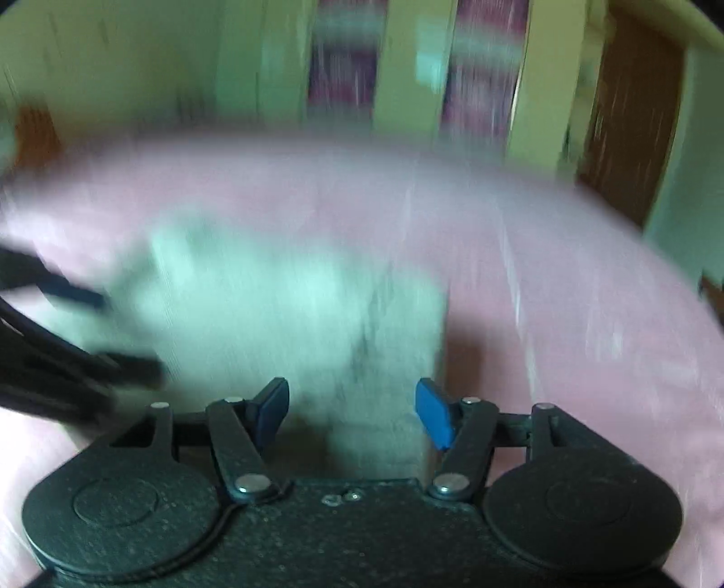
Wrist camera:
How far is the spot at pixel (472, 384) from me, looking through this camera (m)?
About 0.233 metres.
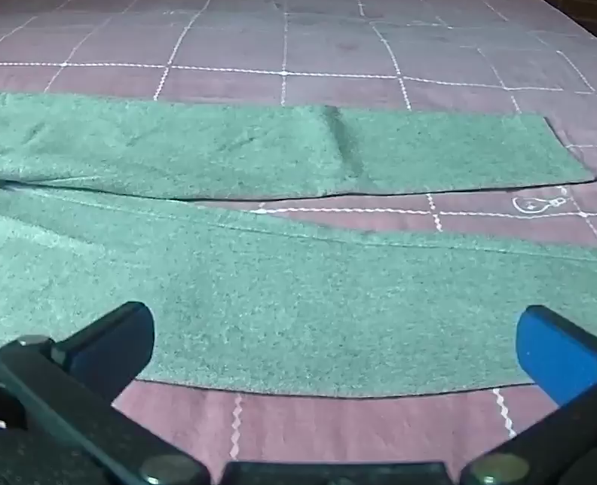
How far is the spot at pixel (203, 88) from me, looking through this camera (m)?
About 0.664 metres.
